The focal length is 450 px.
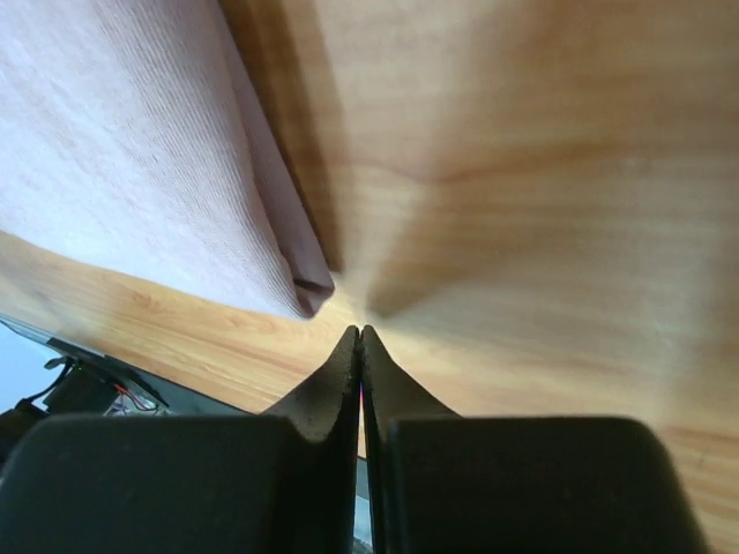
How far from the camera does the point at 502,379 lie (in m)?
0.143

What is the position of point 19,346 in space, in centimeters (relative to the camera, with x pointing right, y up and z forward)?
(-57.1, -11.9, 73.0)

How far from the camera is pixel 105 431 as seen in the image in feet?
0.109

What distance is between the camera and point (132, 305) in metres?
0.276

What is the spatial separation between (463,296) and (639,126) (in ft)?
0.199

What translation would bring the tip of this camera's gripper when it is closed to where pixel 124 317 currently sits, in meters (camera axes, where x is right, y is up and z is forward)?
(-0.167, -0.010, 0.161)

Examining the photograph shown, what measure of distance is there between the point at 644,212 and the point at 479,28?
4.2 cm

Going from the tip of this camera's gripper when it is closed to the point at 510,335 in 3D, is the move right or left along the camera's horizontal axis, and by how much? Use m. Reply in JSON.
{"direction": "right", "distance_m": 0.041}

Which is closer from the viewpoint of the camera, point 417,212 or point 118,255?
point 417,212

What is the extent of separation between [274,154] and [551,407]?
4.51 inches

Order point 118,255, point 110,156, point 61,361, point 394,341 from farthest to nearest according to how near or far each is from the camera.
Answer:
1. point 61,361
2. point 118,255
3. point 394,341
4. point 110,156

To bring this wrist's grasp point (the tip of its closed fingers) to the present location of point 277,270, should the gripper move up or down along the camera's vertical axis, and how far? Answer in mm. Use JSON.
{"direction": "up", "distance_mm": 22}

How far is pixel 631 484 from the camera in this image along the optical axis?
0.030 meters

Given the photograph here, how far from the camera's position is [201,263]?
146mm

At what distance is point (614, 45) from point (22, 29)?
0.119 meters

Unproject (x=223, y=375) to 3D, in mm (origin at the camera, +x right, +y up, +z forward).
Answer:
(-98, -70, 311)

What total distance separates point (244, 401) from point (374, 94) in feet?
1.008

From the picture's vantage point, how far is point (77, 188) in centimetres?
14.9

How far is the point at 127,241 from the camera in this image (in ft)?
0.536

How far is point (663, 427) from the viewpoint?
0.124 m

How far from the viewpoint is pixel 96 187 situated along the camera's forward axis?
14.1 centimetres

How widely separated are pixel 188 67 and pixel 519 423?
0.285 feet

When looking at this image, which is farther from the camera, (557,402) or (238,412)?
(238,412)

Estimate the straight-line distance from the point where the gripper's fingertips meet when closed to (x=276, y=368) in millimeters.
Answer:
108

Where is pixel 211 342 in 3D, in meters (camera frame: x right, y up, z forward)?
(-0.088, -0.039, 0.258)

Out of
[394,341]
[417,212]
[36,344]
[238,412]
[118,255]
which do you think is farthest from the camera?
[36,344]

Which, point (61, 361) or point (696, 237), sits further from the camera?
point (61, 361)
